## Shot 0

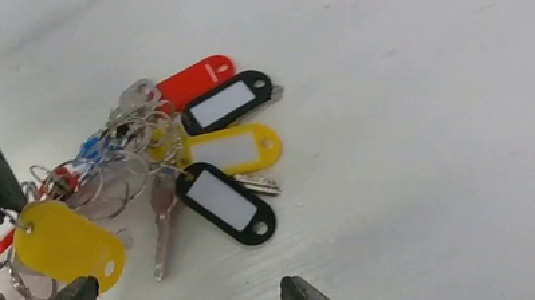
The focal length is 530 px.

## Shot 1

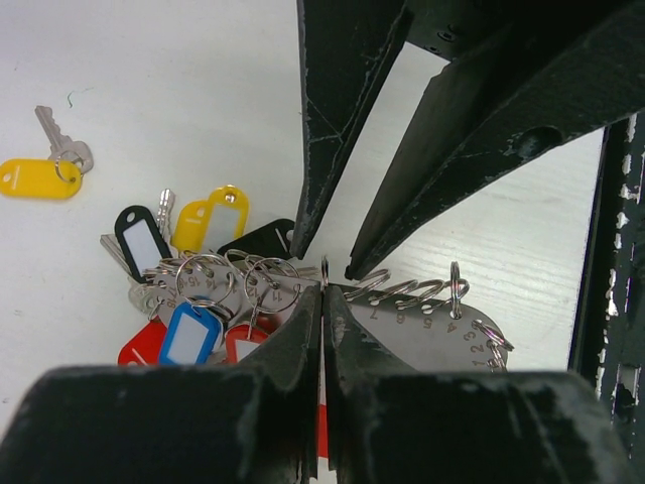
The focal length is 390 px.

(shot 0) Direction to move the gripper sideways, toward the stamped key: left.
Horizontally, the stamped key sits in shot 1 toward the left.
